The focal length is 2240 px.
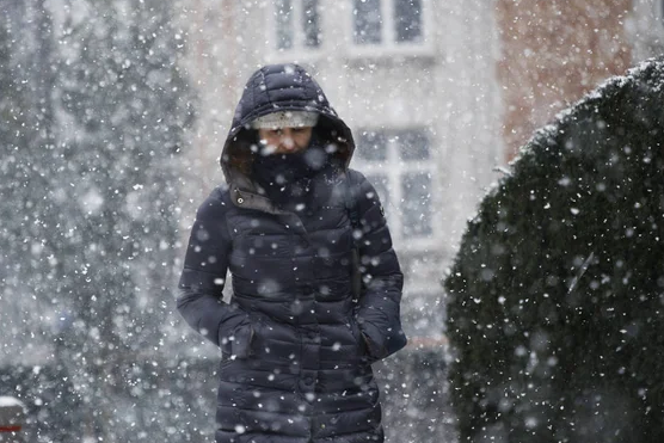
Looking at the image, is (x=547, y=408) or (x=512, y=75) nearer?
(x=547, y=408)

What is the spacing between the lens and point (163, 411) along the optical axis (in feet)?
63.4

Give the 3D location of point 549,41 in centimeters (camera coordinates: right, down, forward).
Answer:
(279, -231, 2869)

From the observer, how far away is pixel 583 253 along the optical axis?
10.3 metres

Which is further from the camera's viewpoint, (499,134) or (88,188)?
(499,134)

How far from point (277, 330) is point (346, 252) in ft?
1.26

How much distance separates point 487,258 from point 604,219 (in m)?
0.70

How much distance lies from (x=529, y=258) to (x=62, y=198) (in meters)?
11.8

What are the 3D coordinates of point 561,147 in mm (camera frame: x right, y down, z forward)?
(1087, -350, 10594)

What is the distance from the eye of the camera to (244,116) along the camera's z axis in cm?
723

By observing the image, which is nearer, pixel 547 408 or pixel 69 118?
pixel 547 408

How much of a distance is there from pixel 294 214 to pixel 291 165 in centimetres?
18

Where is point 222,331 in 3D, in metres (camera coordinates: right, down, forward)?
(-0.35, 0.35, 7.14)

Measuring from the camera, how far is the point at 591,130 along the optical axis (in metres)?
10.5

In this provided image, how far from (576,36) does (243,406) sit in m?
21.8

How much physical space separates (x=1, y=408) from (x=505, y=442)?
2.45 metres

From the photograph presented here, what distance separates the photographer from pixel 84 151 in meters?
21.8

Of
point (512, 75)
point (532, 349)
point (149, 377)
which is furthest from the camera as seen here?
point (512, 75)

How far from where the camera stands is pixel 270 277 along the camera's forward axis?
7.15 meters

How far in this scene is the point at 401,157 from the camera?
31.0 metres

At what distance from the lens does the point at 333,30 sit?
31.0 metres

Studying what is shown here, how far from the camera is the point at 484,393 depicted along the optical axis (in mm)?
10719

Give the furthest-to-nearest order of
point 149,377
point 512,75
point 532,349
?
point 512,75 → point 149,377 → point 532,349
